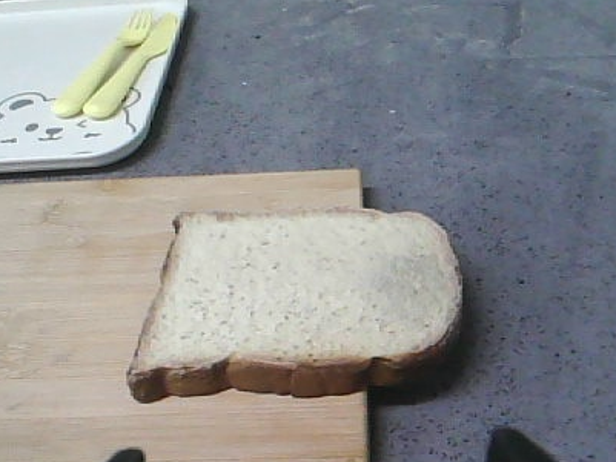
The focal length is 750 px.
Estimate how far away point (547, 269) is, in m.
0.380
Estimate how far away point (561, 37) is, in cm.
56.7
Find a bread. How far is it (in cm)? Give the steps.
Pixel: (301, 303)
Edges: (150, 308), (460, 299)
Size in pixels = sqrt((460 - 150)^2 + (308 - 299)^2) = 310 px
Real size ≈ 13.5 cm
Distance from the camera = focal length * real size / size in pixels = 750 * 13.5 / 310 = 32.7 cm
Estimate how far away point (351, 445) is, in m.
0.291
